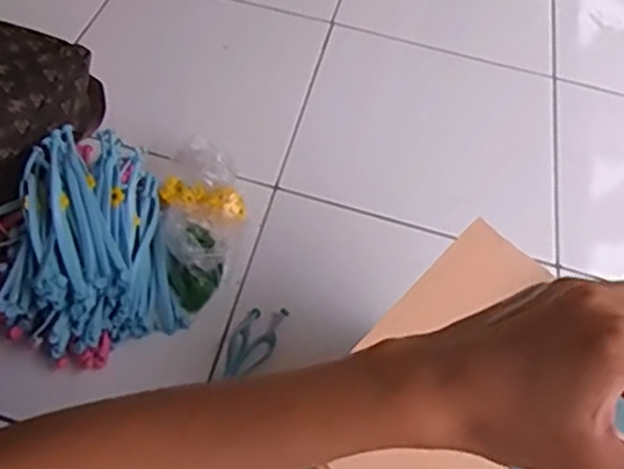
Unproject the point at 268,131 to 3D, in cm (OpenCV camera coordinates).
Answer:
(-6.6, -15.5, 103.4)

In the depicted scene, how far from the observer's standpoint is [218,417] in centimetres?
31.0

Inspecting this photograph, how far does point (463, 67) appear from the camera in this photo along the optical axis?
1.174m

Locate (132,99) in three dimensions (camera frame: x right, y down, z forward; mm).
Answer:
(-271, -204, 1021)

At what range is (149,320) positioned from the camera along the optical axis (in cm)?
82.1

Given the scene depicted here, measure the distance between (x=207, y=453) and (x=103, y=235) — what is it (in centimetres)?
52.3

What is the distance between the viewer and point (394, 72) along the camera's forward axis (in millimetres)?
1159

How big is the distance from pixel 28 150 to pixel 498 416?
67.7 cm

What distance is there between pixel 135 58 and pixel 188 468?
0.892 m

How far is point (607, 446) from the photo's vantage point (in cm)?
27.3

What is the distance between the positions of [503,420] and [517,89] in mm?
948

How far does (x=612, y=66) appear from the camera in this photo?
125.2cm

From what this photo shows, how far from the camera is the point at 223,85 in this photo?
3.532ft

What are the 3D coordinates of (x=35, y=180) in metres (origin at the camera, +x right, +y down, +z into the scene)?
(-0.324, -0.064, 0.800)

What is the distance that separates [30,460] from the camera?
1.004ft

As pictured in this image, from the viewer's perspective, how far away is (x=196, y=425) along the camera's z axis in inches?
12.16
